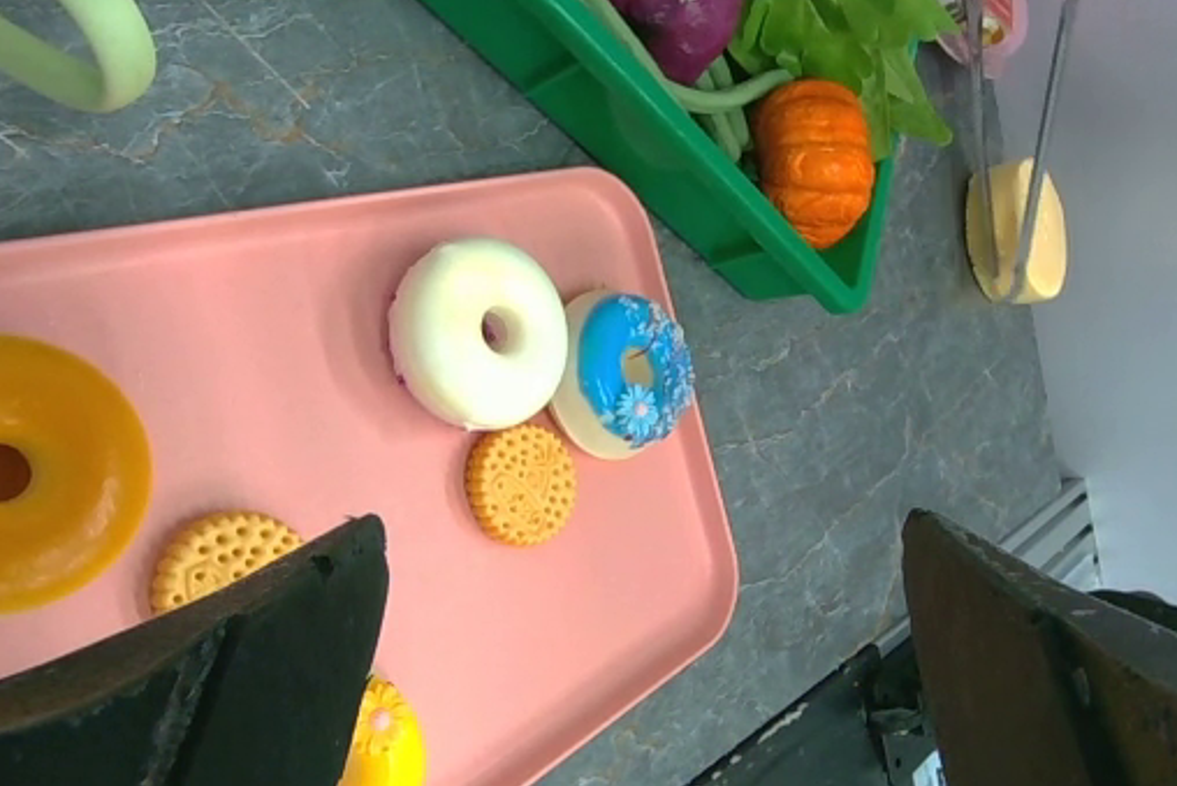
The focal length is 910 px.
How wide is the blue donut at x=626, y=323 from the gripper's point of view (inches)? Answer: 2 inches.
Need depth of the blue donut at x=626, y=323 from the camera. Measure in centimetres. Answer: 36 centimetres.
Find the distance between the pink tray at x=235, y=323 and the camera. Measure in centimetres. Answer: 28 centimetres.
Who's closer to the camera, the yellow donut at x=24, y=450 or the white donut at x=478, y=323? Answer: The yellow donut.
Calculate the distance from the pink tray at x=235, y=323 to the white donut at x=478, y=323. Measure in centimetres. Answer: 8 centimetres.
